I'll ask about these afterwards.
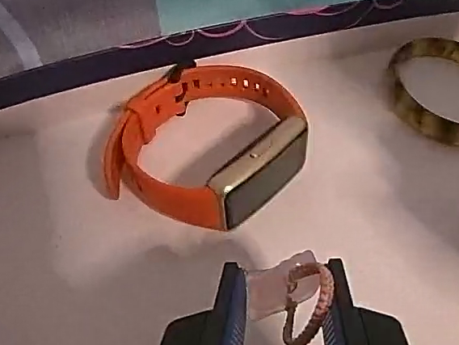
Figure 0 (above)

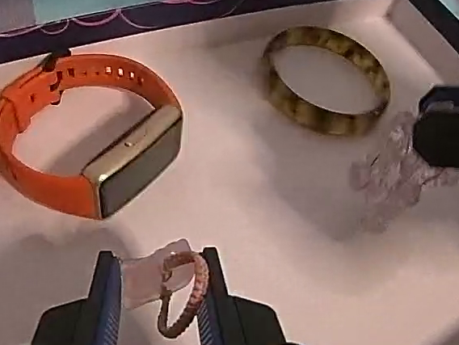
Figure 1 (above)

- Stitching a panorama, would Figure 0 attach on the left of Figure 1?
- yes
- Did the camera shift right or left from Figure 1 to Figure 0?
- left
